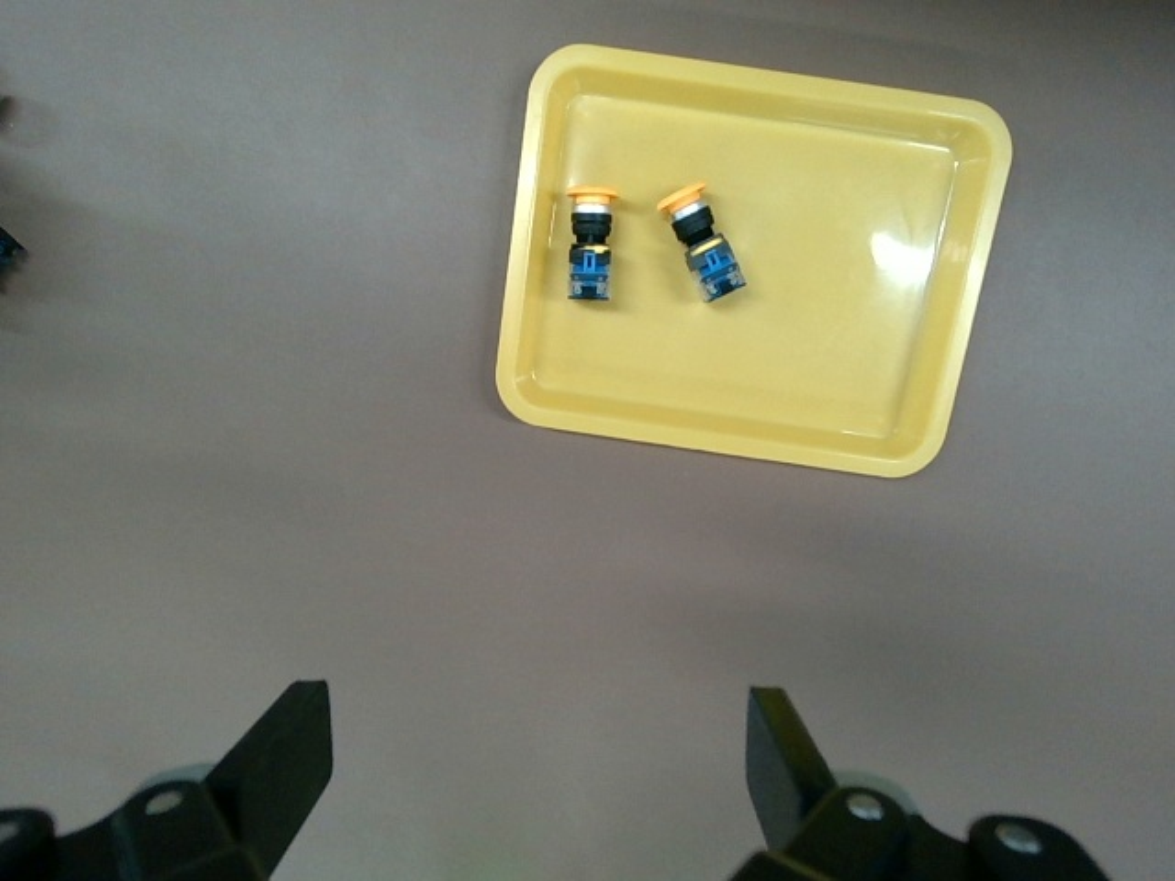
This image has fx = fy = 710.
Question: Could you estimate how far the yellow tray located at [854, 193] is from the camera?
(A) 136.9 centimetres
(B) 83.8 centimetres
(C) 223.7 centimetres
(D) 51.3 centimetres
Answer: (D)

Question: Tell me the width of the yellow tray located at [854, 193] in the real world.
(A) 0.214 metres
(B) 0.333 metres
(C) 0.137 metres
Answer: (B)

